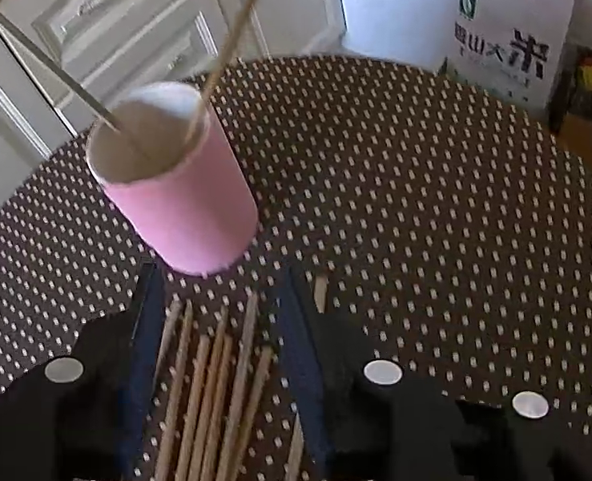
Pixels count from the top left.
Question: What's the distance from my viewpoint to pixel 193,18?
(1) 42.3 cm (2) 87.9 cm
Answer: 2

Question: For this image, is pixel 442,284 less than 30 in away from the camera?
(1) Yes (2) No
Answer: 1

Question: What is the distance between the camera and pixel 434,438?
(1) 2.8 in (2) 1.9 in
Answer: 1

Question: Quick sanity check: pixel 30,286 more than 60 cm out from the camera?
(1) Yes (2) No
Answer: 2

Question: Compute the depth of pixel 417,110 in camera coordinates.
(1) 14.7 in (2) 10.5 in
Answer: 1

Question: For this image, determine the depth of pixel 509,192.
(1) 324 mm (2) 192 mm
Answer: 1

